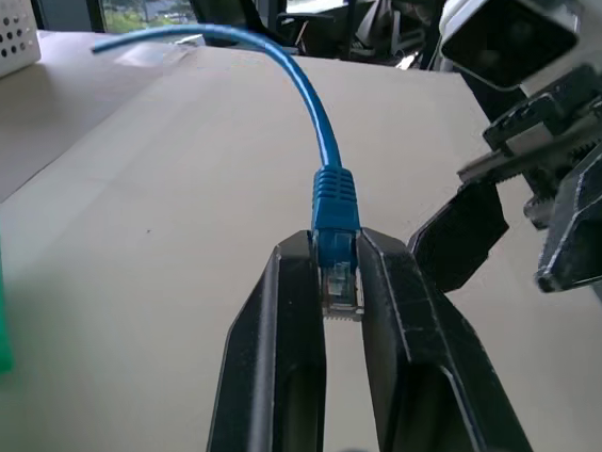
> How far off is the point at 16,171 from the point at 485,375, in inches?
Around 14.1 inches, point to point.
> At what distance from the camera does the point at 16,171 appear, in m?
I'd estimate 0.316 metres.
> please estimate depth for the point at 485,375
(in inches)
2.4 inches.
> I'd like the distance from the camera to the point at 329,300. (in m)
Maybe 0.088 metres.
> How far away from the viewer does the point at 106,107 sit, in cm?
Depth: 42.2 centimetres.
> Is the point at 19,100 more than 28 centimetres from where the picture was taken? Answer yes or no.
yes
